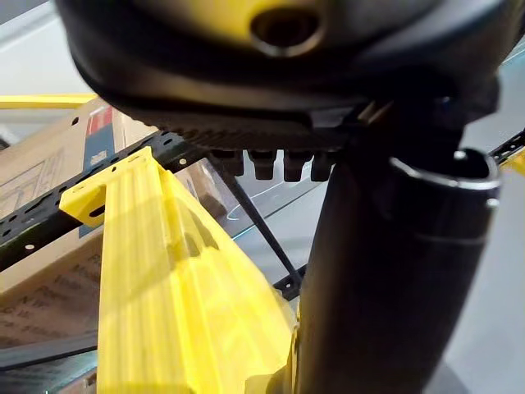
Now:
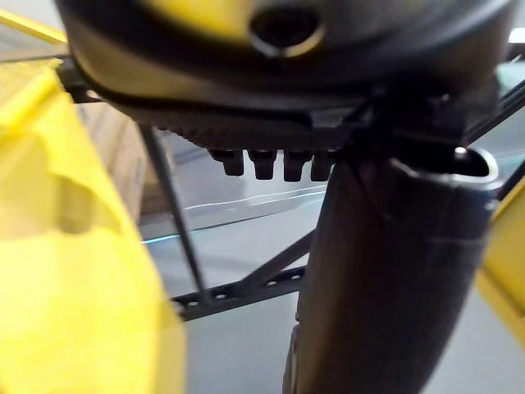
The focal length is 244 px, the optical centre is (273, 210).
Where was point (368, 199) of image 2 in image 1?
on the gripper
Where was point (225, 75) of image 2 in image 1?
on the gripper
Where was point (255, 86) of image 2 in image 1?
on the gripper
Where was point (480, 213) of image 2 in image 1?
on the gripper
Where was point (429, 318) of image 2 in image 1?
on the gripper
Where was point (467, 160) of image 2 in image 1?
on the gripper
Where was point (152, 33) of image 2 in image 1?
on the gripper
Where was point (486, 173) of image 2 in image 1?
on the gripper
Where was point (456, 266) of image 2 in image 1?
on the gripper
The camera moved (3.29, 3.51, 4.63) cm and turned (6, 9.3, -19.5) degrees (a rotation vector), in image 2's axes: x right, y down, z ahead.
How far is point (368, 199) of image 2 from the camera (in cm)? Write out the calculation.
Same point in image 1: it moves with the camera, so can't triangulate
Estimated depth ≈ 5.3 cm
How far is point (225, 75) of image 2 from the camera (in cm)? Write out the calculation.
Same point in image 1: it moves with the camera, so can't triangulate
Estimated depth ≈ 4.8 cm
